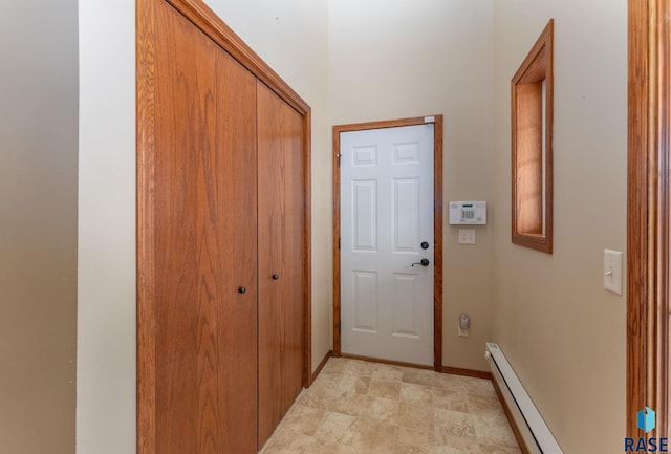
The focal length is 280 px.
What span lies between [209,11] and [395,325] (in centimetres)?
243

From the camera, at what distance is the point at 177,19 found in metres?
1.01

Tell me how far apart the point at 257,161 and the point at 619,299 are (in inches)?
61.2

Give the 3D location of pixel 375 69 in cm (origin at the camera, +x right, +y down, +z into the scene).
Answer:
(36, -141, 250)

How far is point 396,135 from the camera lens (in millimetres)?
2438

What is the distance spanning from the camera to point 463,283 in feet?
7.55

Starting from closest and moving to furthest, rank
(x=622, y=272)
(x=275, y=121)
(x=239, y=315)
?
(x=622, y=272)
(x=239, y=315)
(x=275, y=121)

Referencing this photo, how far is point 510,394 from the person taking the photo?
5.53 ft

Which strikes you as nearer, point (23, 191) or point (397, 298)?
point (23, 191)

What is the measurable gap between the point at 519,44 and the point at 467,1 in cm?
90

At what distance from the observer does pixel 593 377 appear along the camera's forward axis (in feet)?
3.20

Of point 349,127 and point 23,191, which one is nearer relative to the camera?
point 23,191

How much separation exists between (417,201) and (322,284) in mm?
1092

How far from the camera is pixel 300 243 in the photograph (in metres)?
2.05

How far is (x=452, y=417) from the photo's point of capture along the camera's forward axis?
1786 mm

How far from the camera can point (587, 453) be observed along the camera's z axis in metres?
1.00

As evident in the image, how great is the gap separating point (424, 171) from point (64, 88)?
2223mm

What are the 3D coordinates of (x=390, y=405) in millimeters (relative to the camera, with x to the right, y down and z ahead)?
(377, 1221, 1906)

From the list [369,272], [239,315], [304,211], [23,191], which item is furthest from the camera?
[369,272]

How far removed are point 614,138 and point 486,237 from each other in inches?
58.3

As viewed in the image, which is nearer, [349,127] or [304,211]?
[304,211]

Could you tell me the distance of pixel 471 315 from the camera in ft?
7.51

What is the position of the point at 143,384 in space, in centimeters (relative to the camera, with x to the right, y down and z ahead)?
(-60, 49, 87)
